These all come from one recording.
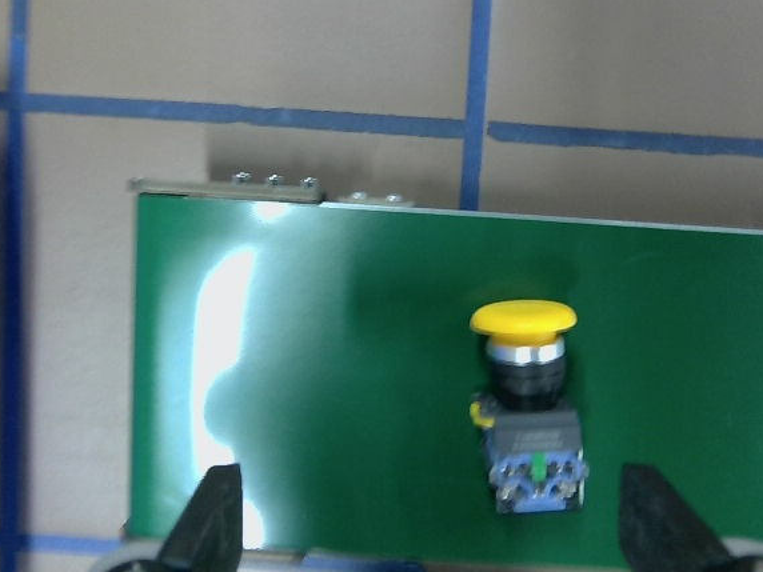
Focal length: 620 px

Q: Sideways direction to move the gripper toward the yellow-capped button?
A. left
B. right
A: B.
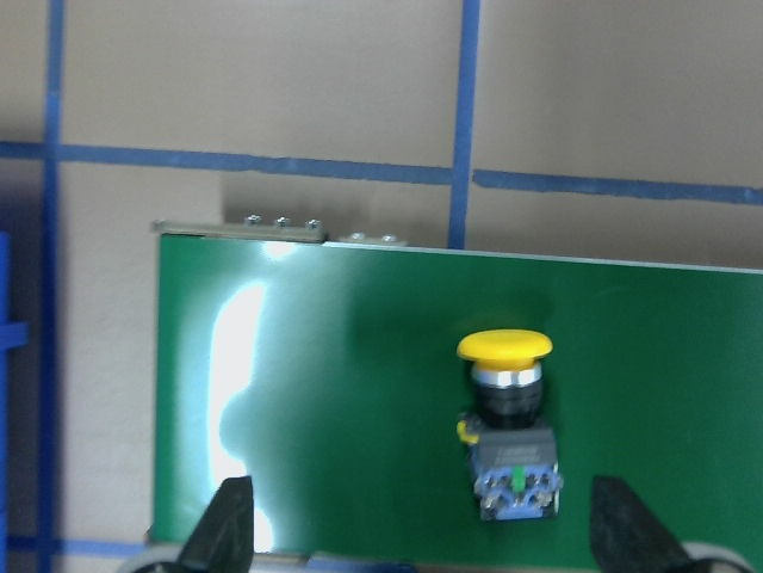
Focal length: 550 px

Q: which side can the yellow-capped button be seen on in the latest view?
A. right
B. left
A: A.
